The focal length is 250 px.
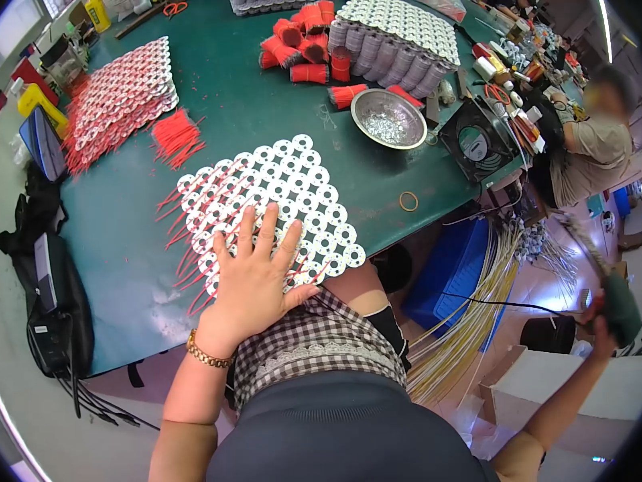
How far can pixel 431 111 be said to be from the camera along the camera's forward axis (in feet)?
1.323

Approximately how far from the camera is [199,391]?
0.236 metres

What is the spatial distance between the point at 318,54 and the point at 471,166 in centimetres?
33.9

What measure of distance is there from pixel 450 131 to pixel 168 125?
1.630 ft

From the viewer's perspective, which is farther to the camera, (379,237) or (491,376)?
(491,376)

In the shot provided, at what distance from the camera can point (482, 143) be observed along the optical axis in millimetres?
321

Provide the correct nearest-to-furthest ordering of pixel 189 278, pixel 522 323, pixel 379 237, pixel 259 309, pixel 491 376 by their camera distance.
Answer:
1. pixel 259 309
2. pixel 189 278
3. pixel 379 237
4. pixel 491 376
5. pixel 522 323

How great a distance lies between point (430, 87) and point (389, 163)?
186mm

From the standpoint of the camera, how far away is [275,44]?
322 mm

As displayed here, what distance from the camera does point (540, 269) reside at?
4.656 ft

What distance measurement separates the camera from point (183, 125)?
31.5cm

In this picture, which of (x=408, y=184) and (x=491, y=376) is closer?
(x=408, y=184)

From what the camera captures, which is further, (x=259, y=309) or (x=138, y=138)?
(x=138, y=138)

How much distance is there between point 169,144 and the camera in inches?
12.39

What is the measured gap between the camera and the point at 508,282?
888mm

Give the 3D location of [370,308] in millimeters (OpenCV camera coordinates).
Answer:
(92, 124, 440)

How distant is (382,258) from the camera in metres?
1.127

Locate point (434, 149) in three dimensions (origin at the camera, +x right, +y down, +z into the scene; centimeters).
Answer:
(21.4, -16.9, 40.6)

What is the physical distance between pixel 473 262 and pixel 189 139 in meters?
1.073

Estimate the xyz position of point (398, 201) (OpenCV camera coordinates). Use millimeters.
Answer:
(119, -60, 361)

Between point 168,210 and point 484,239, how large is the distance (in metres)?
1.152

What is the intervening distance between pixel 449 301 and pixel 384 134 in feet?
2.443

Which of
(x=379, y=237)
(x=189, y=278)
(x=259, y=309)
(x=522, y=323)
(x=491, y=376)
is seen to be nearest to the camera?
(x=259, y=309)
